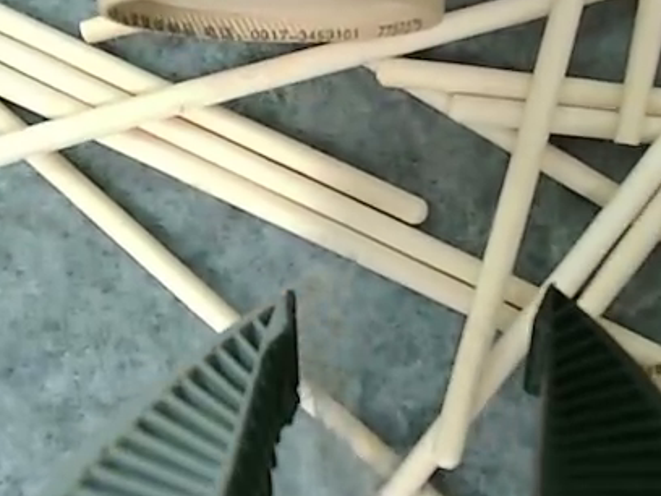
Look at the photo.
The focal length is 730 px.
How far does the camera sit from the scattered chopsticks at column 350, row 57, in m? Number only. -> 0.130
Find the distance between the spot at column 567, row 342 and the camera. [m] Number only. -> 0.112
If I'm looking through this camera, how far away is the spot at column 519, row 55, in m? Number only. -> 0.134
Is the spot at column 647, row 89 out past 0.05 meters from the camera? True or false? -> True
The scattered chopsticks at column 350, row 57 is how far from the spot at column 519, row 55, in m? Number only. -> 0.032
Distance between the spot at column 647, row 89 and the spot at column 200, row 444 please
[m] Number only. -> 0.095
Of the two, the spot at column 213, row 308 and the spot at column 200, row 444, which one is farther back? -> spot at column 213, row 308
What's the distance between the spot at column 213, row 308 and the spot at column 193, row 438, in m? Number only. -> 0.047
